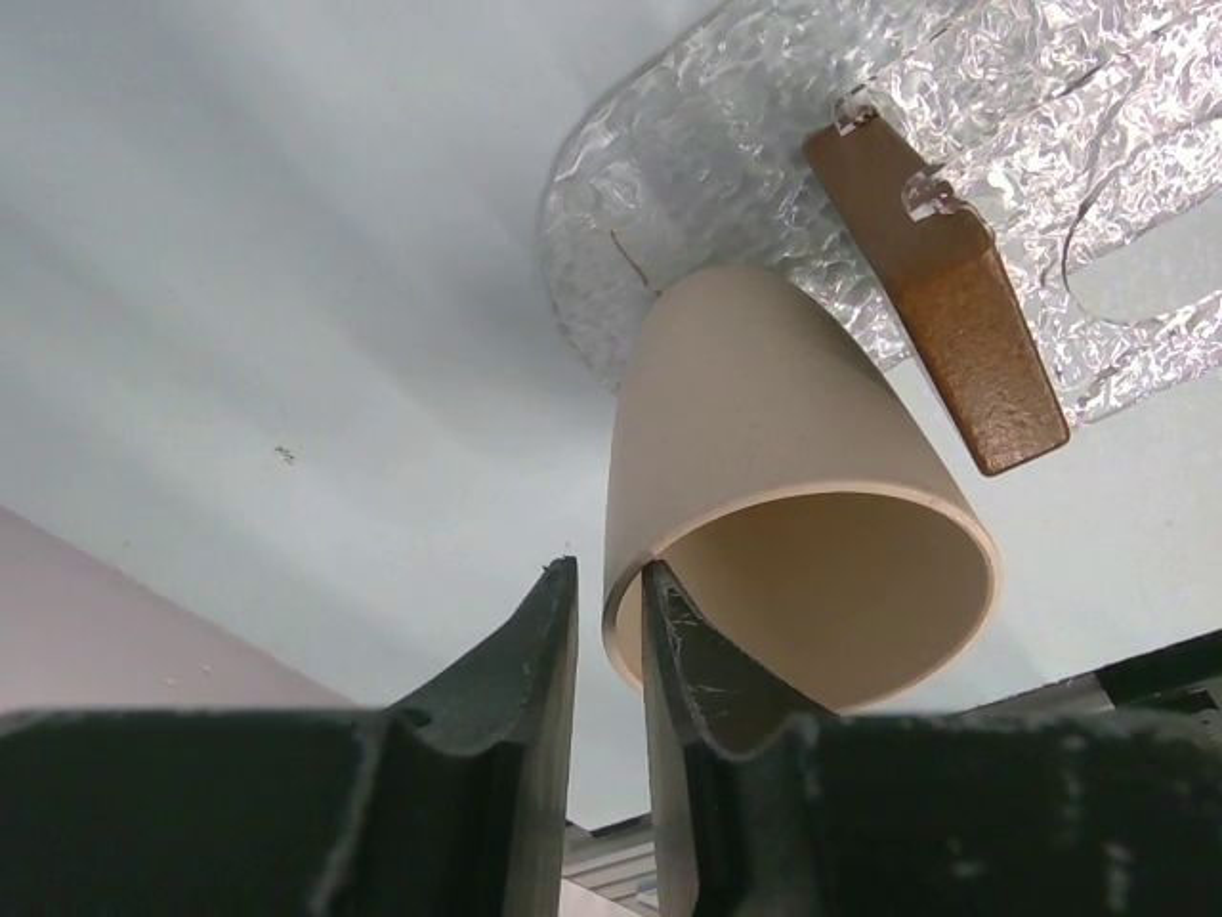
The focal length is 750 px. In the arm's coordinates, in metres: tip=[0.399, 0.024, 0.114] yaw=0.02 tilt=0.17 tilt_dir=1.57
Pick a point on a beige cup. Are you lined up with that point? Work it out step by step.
Beige cup: pixel (774, 469)
Where the gripper would land: (608, 552)
Gap right in the picture ≈ 0.029 m
Gap up in the picture ≈ 0.025 m
Picture right, in the arm's axes = (cos(yaw), sin(yaw)) = (cos(0.02), sin(0.02)) = (1.000, 0.020)
Picture up, in the arm's axes = (-sin(yaw), cos(yaw)) = (-0.020, 1.000)
Move = gap right * picture right + gap up * picture up = 0.029 * (1.000, 0.020) + 0.025 * (-0.020, 1.000) = (0.029, 0.026) m
Goal = tip + move = (0.399, 0.024) + (0.029, 0.026) = (0.428, 0.050) m
Length of the move = sqrt(0.029^2 + 0.026^2) = 0.039 m
Lined up (within 0.02 m)? 0.039 >= 0.02, so no
